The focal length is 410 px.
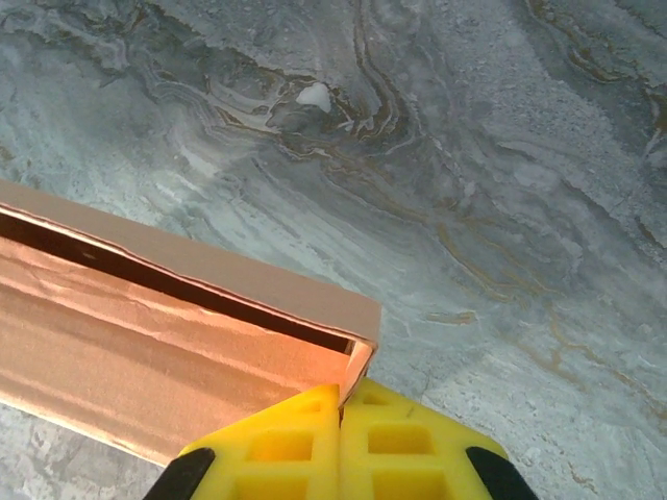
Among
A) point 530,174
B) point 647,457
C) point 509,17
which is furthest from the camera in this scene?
point 509,17

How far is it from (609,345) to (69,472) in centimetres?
26.7

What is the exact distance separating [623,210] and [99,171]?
0.293 meters

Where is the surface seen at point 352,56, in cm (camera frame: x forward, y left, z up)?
(24.9, -1.1, 11.9)

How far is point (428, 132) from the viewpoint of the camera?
0.233 m

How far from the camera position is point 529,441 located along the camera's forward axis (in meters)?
0.187

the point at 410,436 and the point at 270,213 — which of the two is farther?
the point at 270,213

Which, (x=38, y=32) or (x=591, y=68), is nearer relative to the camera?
(x=591, y=68)

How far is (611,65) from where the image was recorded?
24.0cm

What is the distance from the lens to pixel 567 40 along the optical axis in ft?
0.806

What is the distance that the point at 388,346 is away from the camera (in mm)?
202

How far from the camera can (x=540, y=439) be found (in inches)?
7.36

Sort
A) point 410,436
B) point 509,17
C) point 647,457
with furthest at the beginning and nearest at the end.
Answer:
1. point 509,17
2. point 647,457
3. point 410,436

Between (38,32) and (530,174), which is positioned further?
(38,32)

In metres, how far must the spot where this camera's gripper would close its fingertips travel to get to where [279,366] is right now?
0.017

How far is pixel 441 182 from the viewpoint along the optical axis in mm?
224

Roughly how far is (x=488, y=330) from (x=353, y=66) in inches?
6.77

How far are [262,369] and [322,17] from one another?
0.240 metres

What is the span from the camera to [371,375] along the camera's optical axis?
19.8 cm

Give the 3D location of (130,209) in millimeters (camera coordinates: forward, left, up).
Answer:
(228, 115, 23)

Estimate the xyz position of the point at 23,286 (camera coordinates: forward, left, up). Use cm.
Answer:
(10.3, 8.0, -0.9)

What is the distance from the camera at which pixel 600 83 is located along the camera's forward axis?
0.236m

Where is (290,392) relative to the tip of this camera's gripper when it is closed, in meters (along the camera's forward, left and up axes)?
(0.005, 0.012, 0.001)

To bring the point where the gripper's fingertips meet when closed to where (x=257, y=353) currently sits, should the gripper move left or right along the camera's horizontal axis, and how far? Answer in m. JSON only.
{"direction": "left", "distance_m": 0.020}

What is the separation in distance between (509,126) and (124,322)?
0.219 meters

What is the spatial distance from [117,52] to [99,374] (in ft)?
0.776

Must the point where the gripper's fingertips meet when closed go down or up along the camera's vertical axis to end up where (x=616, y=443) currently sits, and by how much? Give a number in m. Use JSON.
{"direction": "down", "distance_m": 0.053}
